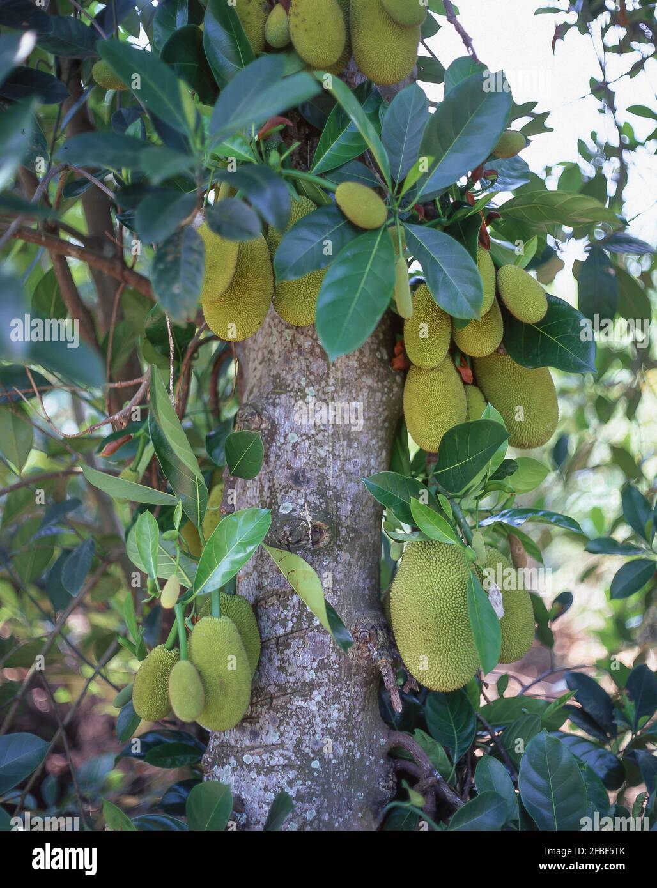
Operator: distance from camera to the tree trunk?
Robot: 2.02 m.
Operator: Longest side of the green jackfruit seen at (434,616) — how long?
Robot: Maybe 0.27 m.
Operator: width of the cluster of jackfruit seen at (490,365)?
Robot: Around 0.28 m, I'd say.
Operator: So how far away from us is the cluster of jackfruit seen at (490,365) in this picture?
Robot: Depth: 2.19 m.
Operator: Let me know whether the tree trunk exceeds 0.6 m in width. Answer yes or no.
Robot: No.
Operator: Report the longest visible dimension of the cluster of jackfruit seen at (490,365).
Robot: Roughly 0.40 m.
Operator: Quick question, how long is the green leaf seen at (175,452)?
Robot: About 0.30 m, I think.
